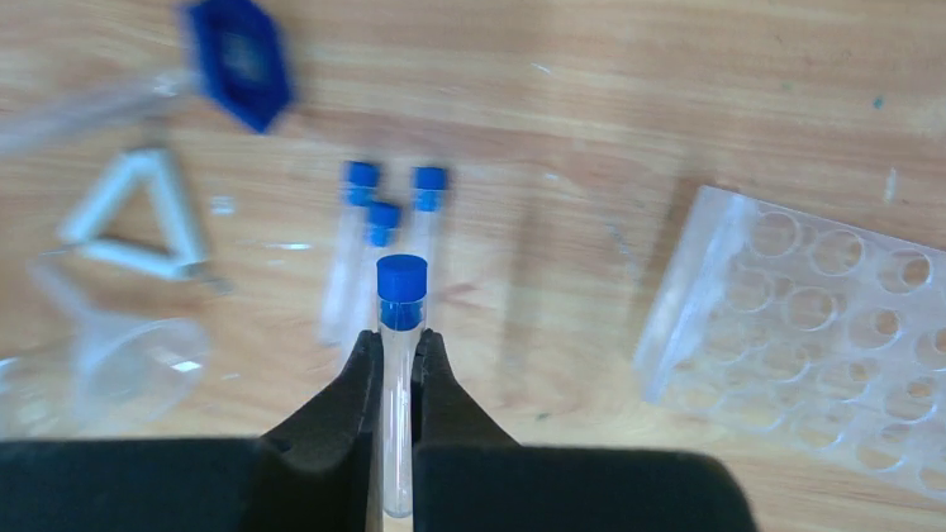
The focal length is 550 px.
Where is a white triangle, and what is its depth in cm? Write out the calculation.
Pixel: (143, 166)
Edges: (99, 182), (199, 264)
Apparent span = sqrt((199 - 99)^2 + (264 - 182)^2) = 129 px
Real span ≈ 6.2 cm
Depth = focal length * real span / apparent span = 550 * 6.2 / 129 = 26.4 cm
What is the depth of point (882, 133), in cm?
18.3
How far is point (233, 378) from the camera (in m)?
0.271
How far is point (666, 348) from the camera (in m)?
0.210
